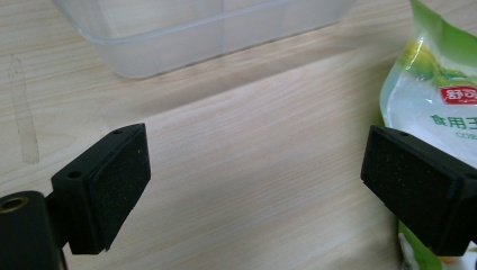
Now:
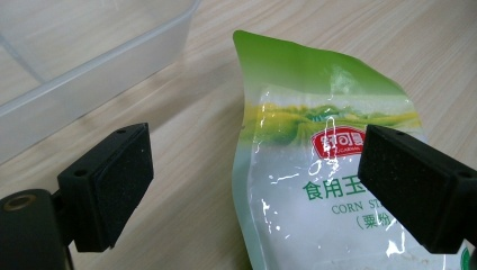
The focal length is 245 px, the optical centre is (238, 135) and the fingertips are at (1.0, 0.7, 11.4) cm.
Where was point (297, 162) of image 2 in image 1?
[428, 98]
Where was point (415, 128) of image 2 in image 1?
out of view
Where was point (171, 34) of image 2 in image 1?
out of view
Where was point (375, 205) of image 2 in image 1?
out of view
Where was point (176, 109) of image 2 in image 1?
[330, 53]
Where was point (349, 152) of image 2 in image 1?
[473, 102]
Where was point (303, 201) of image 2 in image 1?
[430, 124]
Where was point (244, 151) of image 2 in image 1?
[395, 73]
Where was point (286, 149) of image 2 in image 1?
[423, 85]
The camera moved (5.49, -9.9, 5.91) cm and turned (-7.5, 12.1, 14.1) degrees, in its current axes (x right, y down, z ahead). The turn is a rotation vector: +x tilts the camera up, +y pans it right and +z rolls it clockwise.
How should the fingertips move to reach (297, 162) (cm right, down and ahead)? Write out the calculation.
Match in image 1: (428, 98)
Lens distortion: small
Without the rotation = (428, 98) rotated by (7.5, -12.1, -14.1) degrees = (345, 35)
Shift in y = 35 - 162 = -127 px
Pixels from centre = 35 - 135 = -100 px
Depth = (focal length * move down - pixels from centre * move ahead) / shift = (245 * (-9.9) - (-100) * 5.91) / (-127) = (-2425.5 - (-591)) / (-127) = -1834.5 / (-127) = 14.4 cm
Right of the camera = (x - centre x) * depth / focal length = (297 - 238) * 14.4 / 245 = 3.5 cm
Down from the camera = (y - centre y) * depth / focal length = (162 - 135) * 14.4 / 245 = 1.6 cm
From the fingertips = (right, down, depth) - fingertips = (3.5, 1.6, 14.4) - (1.0, 0.7, 11.4) = (2.5, 0.9, 3.0) cm
Between the fingers? no
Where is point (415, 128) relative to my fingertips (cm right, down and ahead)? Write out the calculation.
Match in image 1: out of view, so can't triangulate
Estimated depth ≈ 17.0 cm
Right of the camera = (x - centre x) * depth / focal length = (415 - 238) * 17.0 / 245 = 12.3 cm
Down from the camera = (y - centre y) * depth / focal length = (128 - 135) * 17.0 / 245 = -0.5 cm
From the fingertips = (right, down, depth) - fingertips = (12.3, -0.5, 17.0) - (1.0, 0.7, 11.4) = (11.3, -1.2, 5.6) cm
Between the fingers? no
